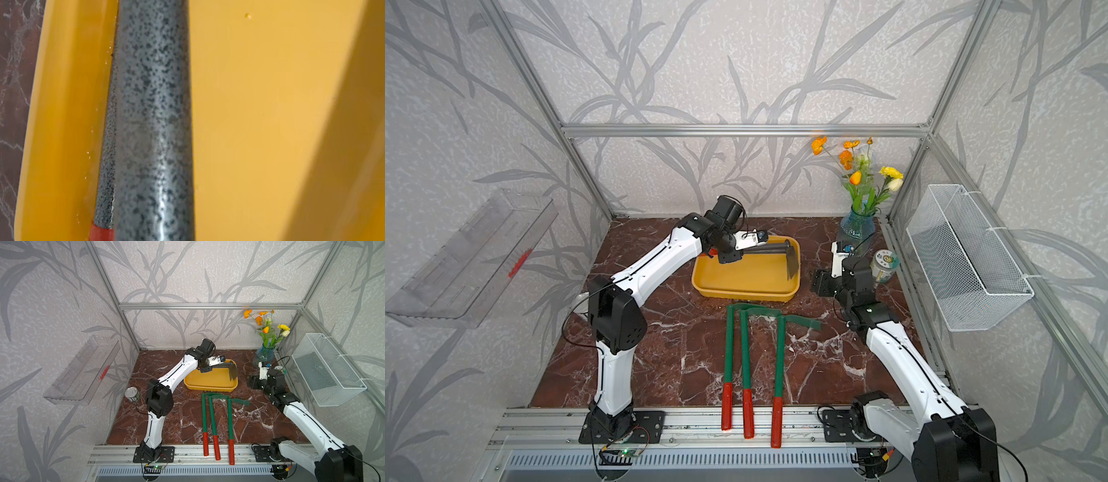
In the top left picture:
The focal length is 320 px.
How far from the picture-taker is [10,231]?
1.169 ft

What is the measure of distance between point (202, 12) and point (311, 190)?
0.480 feet

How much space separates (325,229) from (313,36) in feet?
0.420

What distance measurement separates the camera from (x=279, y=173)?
247mm

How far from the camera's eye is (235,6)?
23.6 cm

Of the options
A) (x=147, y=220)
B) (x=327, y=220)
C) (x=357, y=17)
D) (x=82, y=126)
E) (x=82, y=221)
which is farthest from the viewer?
(x=82, y=221)

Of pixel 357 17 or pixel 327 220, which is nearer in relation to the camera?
pixel 357 17

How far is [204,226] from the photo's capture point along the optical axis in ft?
0.892

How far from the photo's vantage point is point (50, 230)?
0.272 meters

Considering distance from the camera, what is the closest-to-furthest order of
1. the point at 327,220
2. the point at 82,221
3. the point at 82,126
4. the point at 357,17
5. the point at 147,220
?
1. the point at 147,220
2. the point at 357,17
3. the point at 327,220
4. the point at 82,126
5. the point at 82,221

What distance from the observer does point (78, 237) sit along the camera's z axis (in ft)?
0.966

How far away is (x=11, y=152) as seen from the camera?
1.107 ft

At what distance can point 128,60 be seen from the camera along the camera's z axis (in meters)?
0.086

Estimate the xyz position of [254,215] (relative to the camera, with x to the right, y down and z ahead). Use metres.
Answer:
(0.046, 0.068, 0.258)

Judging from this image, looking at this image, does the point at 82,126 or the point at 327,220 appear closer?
the point at 327,220

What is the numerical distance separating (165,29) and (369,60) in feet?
0.589

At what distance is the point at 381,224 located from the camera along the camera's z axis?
21.2 cm

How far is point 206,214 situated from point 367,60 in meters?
0.158

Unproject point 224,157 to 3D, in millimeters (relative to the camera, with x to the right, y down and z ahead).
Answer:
(24, 27, 258)

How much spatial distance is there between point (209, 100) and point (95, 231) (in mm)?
123

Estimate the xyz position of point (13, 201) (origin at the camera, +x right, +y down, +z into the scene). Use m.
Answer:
(-0.205, 0.087, 0.348)

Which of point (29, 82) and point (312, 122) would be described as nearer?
point (312, 122)

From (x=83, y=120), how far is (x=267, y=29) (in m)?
0.168
